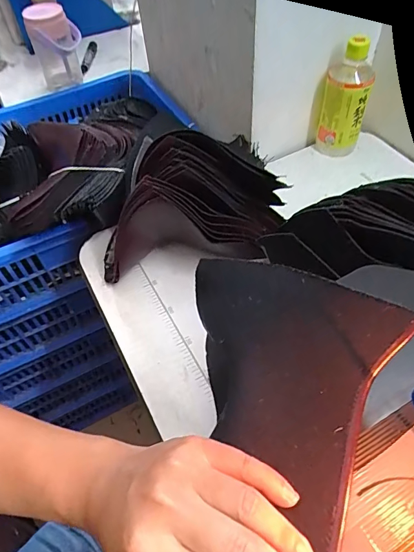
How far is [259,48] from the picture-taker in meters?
0.509

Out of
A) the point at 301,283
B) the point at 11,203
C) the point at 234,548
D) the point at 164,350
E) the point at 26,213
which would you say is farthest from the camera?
the point at 11,203

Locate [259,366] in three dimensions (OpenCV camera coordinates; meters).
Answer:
(0.034, 0.058, 0.265)

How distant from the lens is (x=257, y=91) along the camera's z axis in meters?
0.559

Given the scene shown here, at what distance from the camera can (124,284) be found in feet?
1.810

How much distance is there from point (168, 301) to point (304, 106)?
368mm

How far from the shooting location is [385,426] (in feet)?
0.803

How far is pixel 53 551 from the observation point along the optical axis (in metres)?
0.425

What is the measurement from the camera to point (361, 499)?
8.77 inches

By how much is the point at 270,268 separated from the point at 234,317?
0.043 metres

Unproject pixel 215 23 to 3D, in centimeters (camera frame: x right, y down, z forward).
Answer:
(1.2, -36.6, 59.3)

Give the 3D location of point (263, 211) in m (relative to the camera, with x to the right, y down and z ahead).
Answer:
(0.075, -0.085, 0.544)

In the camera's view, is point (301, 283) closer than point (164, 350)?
Yes

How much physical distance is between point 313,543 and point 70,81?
0.941m

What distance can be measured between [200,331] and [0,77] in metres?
0.858

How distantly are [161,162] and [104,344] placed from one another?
1.779ft

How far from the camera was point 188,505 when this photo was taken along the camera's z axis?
0.647 feet

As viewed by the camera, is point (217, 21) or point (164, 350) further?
point (217, 21)

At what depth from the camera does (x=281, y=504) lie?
215mm

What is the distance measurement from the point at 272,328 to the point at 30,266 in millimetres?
504

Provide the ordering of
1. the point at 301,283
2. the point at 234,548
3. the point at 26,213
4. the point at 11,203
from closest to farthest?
1. the point at 234,548
2. the point at 301,283
3. the point at 26,213
4. the point at 11,203

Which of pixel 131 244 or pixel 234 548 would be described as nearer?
pixel 234 548

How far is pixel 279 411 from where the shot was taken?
24.9 centimetres
